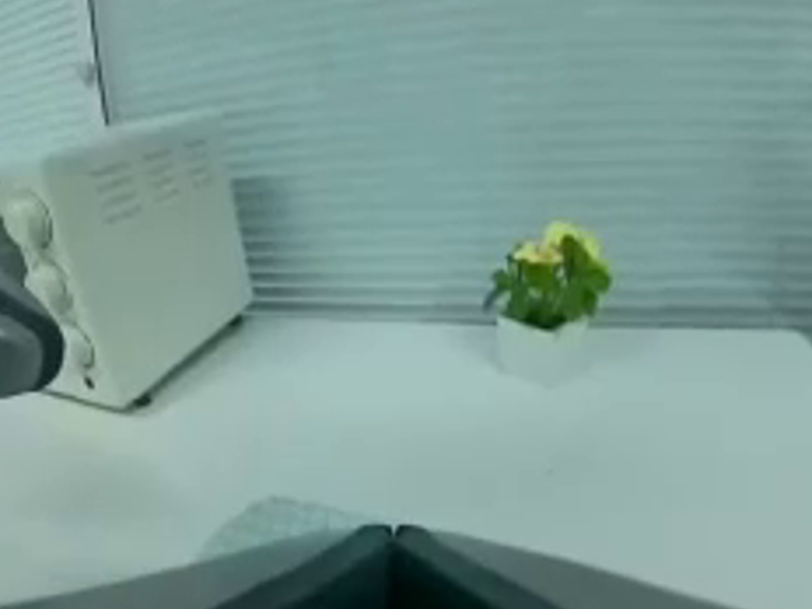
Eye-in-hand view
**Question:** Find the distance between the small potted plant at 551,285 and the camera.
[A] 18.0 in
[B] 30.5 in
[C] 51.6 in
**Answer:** [A]

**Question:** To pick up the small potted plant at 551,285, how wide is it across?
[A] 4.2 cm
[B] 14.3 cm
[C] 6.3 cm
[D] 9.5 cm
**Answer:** [D]

